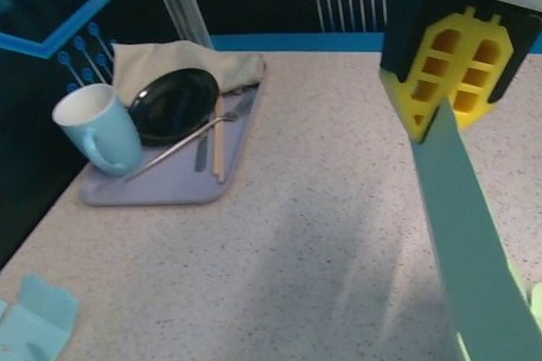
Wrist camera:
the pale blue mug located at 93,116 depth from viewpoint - 60.8 cm
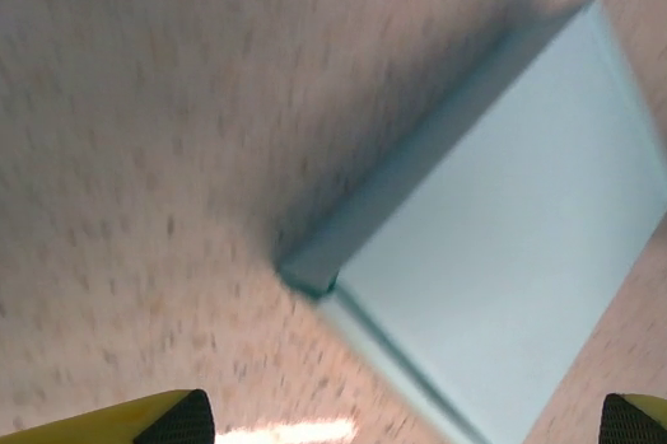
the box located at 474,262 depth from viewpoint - 16.2 cm
